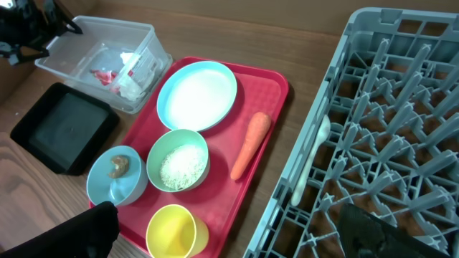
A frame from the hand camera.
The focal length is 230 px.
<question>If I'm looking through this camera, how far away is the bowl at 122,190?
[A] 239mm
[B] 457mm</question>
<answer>B</answer>
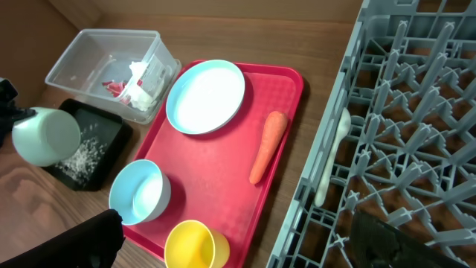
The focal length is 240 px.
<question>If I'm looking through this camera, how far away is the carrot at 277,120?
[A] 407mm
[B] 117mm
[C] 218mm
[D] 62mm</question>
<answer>A</answer>
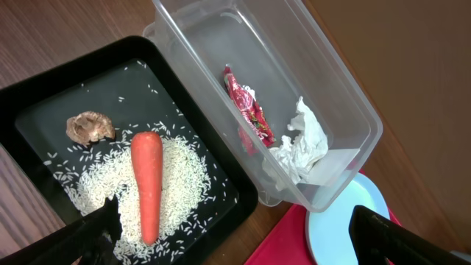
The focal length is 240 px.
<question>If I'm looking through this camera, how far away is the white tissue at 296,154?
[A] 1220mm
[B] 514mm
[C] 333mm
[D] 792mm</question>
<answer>C</answer>
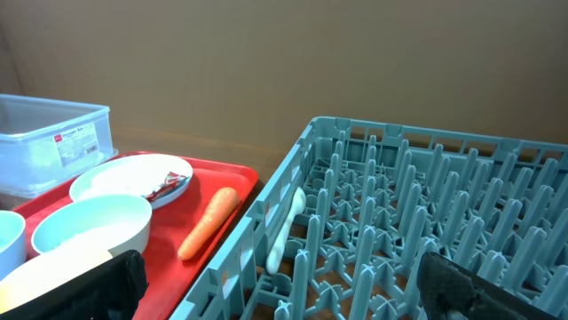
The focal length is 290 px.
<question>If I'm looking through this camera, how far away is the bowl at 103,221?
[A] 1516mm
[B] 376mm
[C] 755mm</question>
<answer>B</answer>
